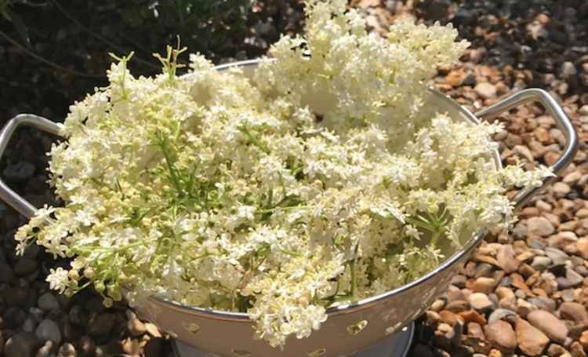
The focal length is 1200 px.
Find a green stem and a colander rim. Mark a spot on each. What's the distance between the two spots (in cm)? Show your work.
Green stem: pixel (353, 279), depth ≈ 64.5 cm
Colander rim: pixel (365, 300), depth ≈ 61.7 cm
Offset across the image ≈ 1.0 cm
Depth offset = 64.5 − 61.7 = 2.8 cm
Total distance = √(offset across the image² + depth offset²) = √(1.0² + 2.8²) = 3.0 cm
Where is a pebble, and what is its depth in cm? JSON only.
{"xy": [549, 325], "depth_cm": 83.6}
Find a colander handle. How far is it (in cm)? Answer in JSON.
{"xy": [559, 120], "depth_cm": 70.4}
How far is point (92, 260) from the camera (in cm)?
61.9
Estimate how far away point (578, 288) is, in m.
0.87
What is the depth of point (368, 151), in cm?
69.3
